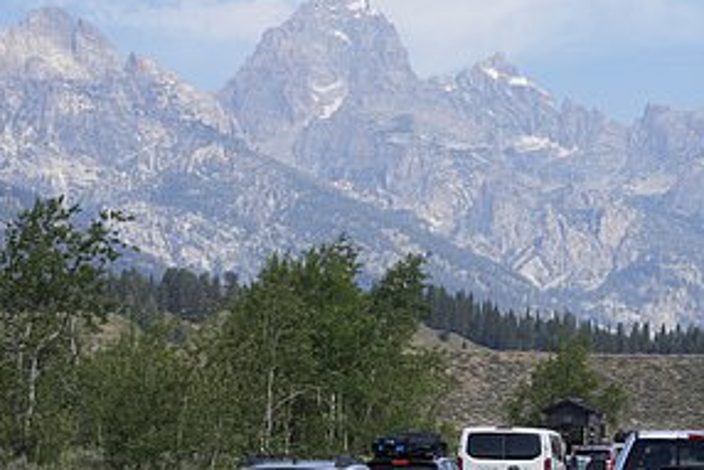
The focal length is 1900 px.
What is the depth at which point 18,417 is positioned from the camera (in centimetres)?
4308

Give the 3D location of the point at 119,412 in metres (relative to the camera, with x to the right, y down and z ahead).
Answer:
(-6.11, 4.66, 50.15)

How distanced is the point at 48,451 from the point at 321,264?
973 inches

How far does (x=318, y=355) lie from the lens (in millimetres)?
64632

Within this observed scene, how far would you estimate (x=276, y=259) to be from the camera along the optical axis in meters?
64.2

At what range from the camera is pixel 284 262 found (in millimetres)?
64482

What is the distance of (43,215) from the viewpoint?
45913 millimetres

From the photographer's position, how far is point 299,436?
207 feet

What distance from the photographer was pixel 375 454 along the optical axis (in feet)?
101

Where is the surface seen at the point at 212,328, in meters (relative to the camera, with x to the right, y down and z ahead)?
(-4.30, 2.90, 59.02)

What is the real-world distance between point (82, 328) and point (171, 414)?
552 centimetres

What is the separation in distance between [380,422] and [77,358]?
82.1 feet

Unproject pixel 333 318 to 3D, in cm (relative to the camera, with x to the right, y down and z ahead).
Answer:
(-62, 283, 6424)

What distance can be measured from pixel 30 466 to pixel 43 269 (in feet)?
15.1

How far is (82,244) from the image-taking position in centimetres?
4526

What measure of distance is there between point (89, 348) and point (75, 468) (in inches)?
186

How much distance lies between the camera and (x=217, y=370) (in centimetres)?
5478

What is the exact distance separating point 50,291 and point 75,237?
5.01 feet
